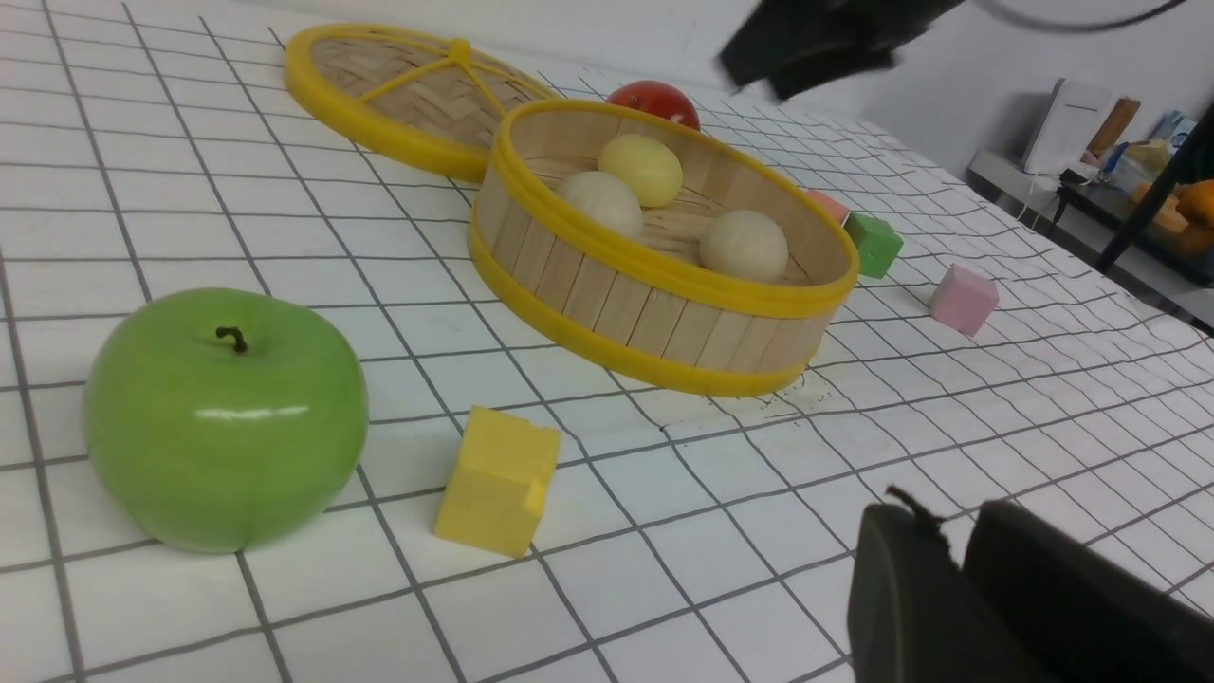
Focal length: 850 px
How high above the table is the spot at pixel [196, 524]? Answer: Around 0.023 m
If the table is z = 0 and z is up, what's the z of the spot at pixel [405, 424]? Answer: Around 0.000 m
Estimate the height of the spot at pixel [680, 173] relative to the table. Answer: Around 0.044 m
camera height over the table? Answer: Around 0.228 m
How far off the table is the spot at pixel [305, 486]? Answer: Around 0.037 m
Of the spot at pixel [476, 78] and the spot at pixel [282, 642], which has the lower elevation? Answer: The spot at pixel [282, 642]
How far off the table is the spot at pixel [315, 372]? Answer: Around 0.063 m
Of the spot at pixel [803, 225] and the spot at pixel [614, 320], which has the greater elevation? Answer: The spot at pixel [803, 225]
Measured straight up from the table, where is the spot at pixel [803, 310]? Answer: Around 0.057 m
